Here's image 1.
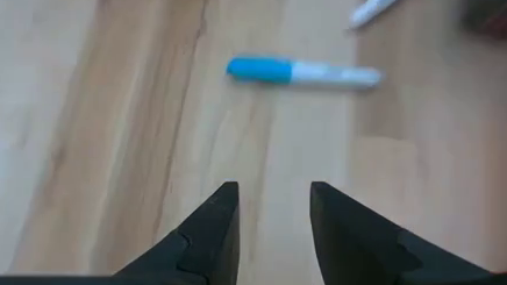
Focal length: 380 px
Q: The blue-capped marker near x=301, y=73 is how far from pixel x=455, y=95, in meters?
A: 0.088 m
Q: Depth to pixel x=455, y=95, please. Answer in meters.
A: 0.219 m
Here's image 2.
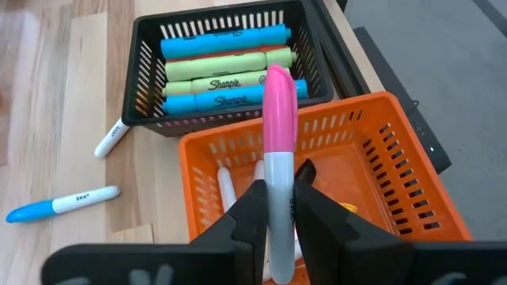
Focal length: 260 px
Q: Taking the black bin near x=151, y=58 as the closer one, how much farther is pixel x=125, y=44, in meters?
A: 0.057 m
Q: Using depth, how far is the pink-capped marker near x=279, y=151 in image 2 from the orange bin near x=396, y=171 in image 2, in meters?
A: 0.126 m
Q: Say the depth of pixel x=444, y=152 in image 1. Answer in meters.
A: 0.210 m
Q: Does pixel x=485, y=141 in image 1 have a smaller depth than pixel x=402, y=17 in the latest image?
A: Yes
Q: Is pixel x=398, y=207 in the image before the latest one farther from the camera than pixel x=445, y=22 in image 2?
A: No
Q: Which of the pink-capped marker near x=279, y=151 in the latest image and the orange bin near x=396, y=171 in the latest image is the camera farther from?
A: The orange bin
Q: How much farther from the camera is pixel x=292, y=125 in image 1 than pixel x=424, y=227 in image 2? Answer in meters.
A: 0.052 m
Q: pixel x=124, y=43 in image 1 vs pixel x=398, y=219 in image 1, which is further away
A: Pixel x=124, y=43 in image 1
